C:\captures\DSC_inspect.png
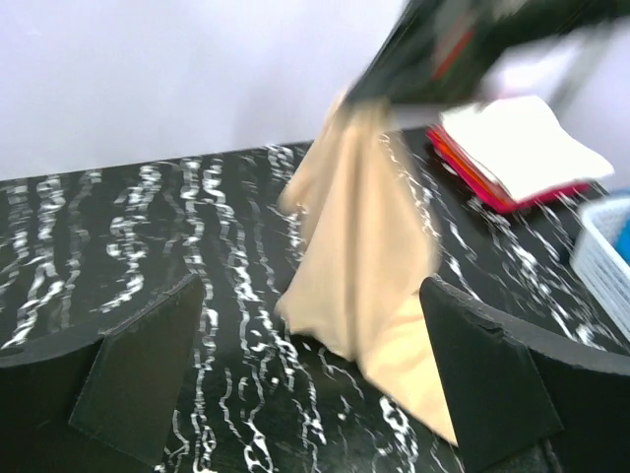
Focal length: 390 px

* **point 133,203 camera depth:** 633 mm
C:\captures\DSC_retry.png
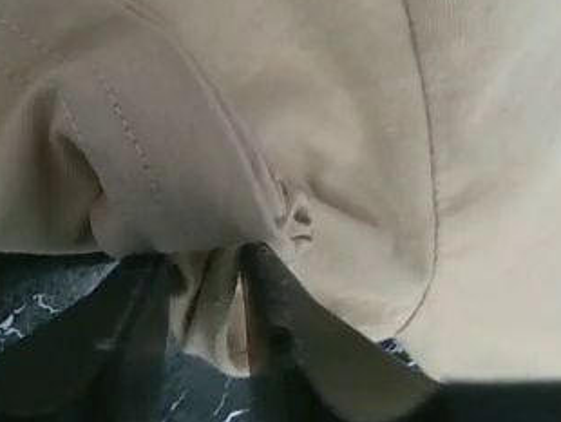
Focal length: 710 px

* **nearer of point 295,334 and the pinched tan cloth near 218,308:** point 295,334
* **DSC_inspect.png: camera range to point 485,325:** 98 mm
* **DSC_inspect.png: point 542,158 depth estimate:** 689 mm
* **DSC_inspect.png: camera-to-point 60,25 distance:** 493 mm
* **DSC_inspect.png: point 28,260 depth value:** 551 mm
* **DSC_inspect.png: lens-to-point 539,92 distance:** 833 mm
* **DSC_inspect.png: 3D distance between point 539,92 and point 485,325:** 927 mm
